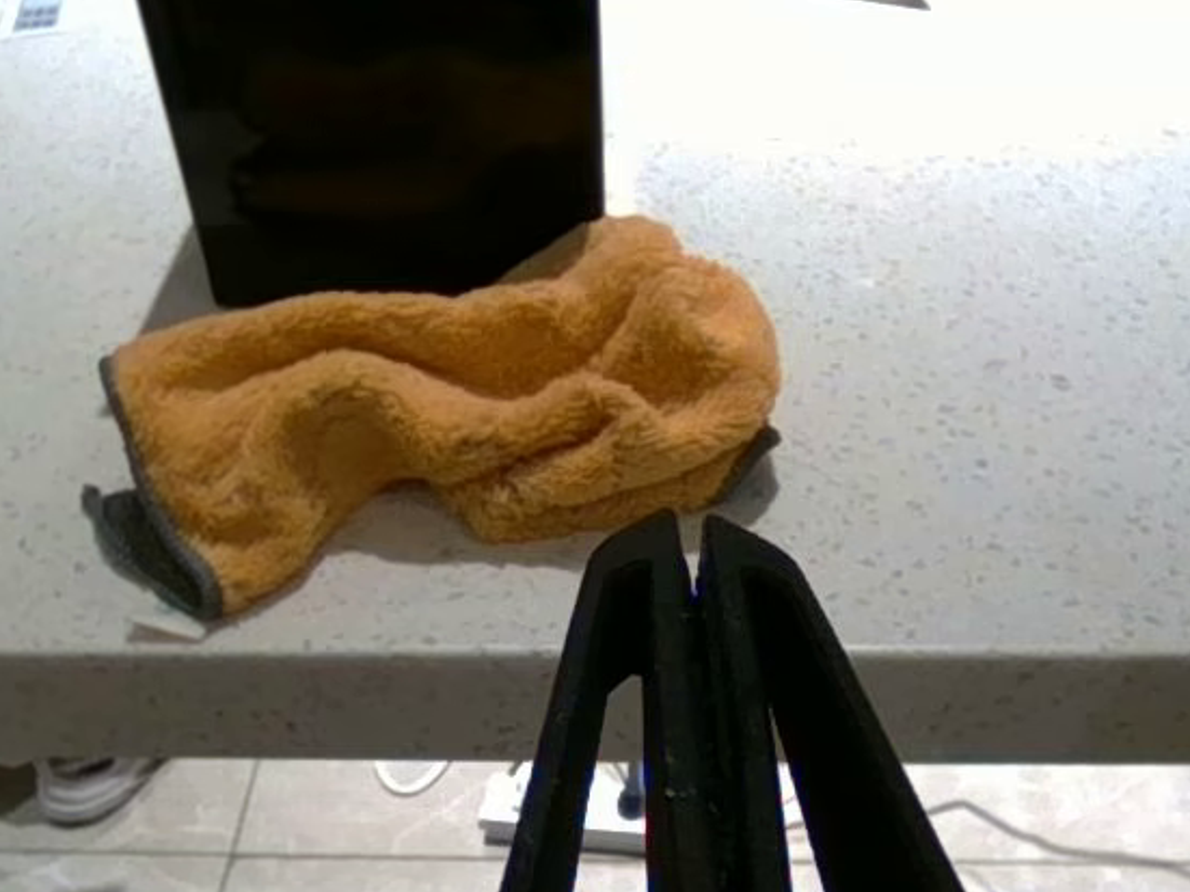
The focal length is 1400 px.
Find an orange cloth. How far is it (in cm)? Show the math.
Position in the image: (562, 392)
Opposite edges: (89, 500), (771, 334)
Span in pixels = √((771 - 89)² + (500 - 334)²) = 702 px
Physical span ≈ 18.4 cm
Depth = focal length · physical span / span in pixels = 1400 · 18.4 / 702 = 36.7 cm
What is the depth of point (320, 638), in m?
0.333
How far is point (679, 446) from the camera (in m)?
0.348
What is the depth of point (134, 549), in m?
0.352
